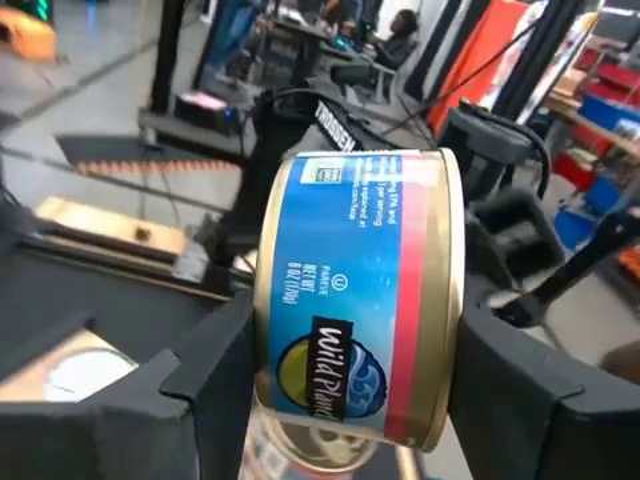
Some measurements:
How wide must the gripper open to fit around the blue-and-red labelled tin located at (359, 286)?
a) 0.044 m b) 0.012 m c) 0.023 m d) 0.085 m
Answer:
a) 0.044 m
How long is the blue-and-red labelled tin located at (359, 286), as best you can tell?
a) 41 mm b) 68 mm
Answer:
b) 68 mm
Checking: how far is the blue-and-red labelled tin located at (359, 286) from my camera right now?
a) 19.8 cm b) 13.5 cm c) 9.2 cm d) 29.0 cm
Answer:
c) 9.2 cm
